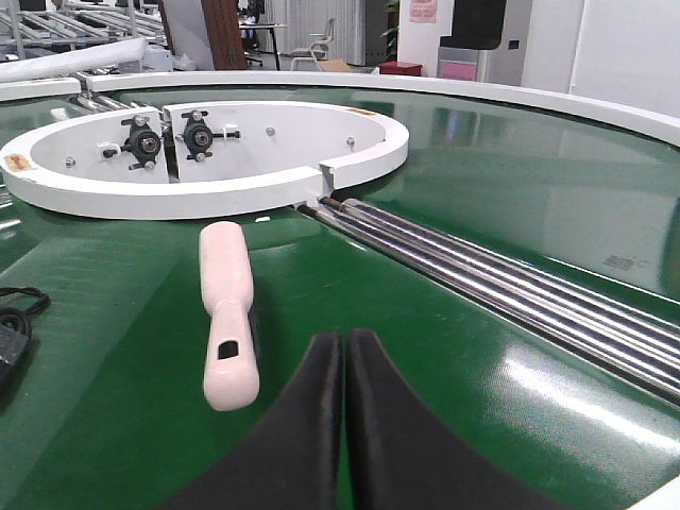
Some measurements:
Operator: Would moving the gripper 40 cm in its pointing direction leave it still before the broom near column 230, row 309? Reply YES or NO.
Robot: NO
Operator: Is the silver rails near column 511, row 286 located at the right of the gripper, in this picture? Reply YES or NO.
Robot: YES
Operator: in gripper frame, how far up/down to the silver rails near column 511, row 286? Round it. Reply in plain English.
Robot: The up/down offset of the silver rails near column 511, row 286 from the tool axis, in the end effector's frame, is 15 cm down.
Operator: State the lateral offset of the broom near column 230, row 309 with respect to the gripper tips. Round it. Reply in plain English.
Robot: To line the gripper up with the broom near column 230, row 309, it needs to move 7 cm left.
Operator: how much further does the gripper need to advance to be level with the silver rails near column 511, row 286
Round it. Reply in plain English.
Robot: To be level with the silver rails near column 511, row 286, the gripper must still advance 34 cm.
